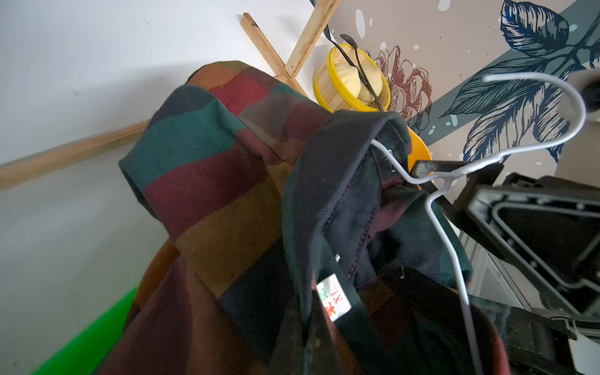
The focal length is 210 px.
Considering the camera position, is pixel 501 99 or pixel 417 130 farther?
pixel 417 130

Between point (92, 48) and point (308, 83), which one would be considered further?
point (308, 83)

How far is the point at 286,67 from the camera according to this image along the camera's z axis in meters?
0.384

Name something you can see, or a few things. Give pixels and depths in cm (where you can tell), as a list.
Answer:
- dark maroon-orange-green check shirt [210, 182]: 13.8 cm
- white wire hanger [542, 77]

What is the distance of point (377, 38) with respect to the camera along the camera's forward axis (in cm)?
56.3

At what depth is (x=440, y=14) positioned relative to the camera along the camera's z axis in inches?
17.93

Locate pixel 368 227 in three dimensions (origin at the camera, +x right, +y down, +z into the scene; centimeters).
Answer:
(4.9, 2.9, 14.7)

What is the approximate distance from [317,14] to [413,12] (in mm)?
336

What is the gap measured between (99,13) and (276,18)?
0.318 meters

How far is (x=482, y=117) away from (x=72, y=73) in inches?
28.44

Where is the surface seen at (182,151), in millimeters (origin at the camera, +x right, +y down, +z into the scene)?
(-78, -20, 141)

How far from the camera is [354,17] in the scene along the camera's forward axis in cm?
58.0

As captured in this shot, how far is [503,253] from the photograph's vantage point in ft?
0.470

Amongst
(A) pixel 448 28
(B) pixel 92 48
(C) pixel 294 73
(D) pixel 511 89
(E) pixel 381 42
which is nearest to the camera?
(B) pixel 92 48

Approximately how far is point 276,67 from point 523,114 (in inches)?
20.14

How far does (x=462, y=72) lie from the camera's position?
0.470m

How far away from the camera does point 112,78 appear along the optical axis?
0.874 feet

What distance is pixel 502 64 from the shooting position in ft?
1.385
